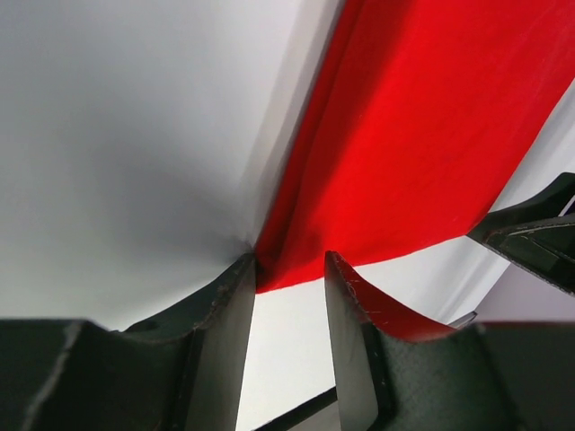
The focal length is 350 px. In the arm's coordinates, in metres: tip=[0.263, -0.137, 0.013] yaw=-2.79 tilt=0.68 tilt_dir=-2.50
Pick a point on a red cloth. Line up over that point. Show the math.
Red cloth: at (434, 96)
Spot straight below the gripper: (283, 257)
Offset right in the image ≈ 0.086 m
Offset up in the image ≈ 0.049 m
Image right, in the arm's axes = (cos(yaw), sin(yaw)) = (cos(-2.79), sin(-2.79)) = (-0.939, -0.344)
Image up, in the arm's axes = (-sin(yaw), cos(yaw)) = (0.344, -0.939)
Move = offset right × image right + offset up × image up = 0.086 × (-0.939, -0.344) + 0.049 × (0.344, -0.939) = (-0.064, -0.076) m
Goal = tip + move = (0.263, -0.137) + (-0.064, -0.076) = (0.199, -0.213) m
Distance to move = √((-0.064)² + (-0.076)²) = 0.099 m
Lined up to begin with (within 0.02 m)? 0.099 ≥ 0.02, so no
